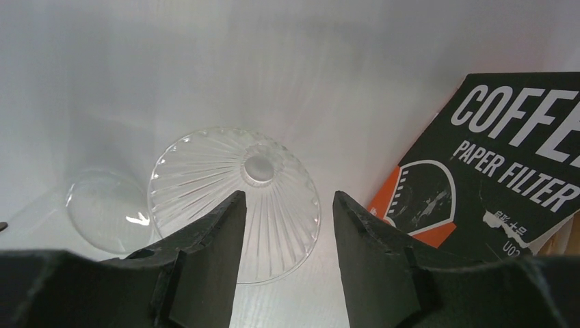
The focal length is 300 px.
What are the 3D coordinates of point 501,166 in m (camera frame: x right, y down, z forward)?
(0.091, 0.001, 0.127)

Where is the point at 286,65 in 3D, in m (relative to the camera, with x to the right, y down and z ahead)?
(-0.004, -0.070, 0.209)

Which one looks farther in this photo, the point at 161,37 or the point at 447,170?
the point at 161,37

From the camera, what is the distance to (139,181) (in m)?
0.249

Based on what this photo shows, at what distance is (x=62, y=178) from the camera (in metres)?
0.256

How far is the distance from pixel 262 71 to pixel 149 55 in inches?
3.40

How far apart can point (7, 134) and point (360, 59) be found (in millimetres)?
298

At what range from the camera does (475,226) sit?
0.400 feet

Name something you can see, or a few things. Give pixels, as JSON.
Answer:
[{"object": "clear ribbed glass cone", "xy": [205, 164]}]

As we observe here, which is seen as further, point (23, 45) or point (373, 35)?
point (23, 45)

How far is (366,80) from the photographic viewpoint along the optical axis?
20.6 centimetres

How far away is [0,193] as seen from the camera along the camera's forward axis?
0.879ft

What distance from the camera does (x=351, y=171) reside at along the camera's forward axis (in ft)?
0.742

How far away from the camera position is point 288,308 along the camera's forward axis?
270mm

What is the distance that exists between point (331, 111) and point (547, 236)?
0.483 ft

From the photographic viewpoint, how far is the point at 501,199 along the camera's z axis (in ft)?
0.381

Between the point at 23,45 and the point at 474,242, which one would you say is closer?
the point at 474,242

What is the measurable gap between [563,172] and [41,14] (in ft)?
1.061
